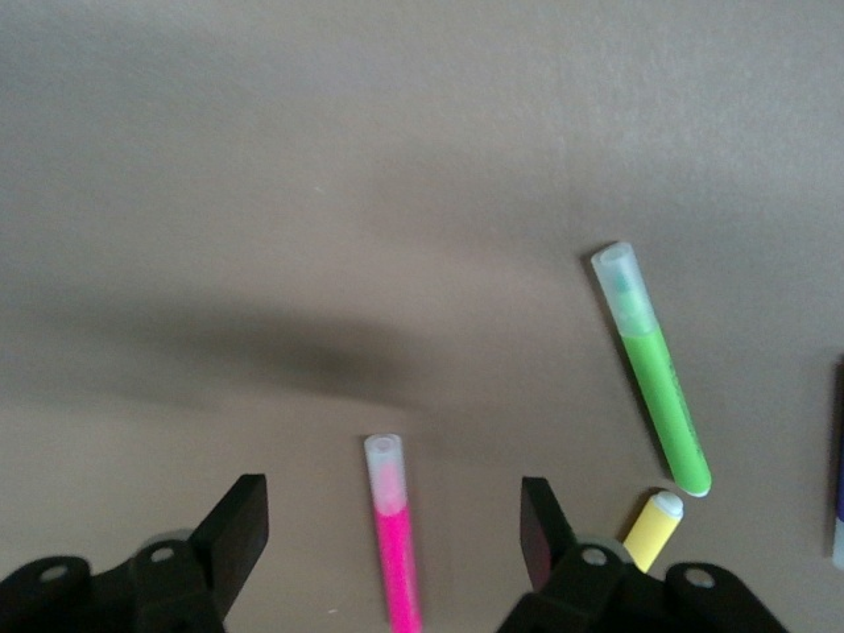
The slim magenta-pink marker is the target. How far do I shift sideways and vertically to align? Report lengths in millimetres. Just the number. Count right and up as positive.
[-5, -53]
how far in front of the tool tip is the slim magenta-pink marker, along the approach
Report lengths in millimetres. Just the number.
76
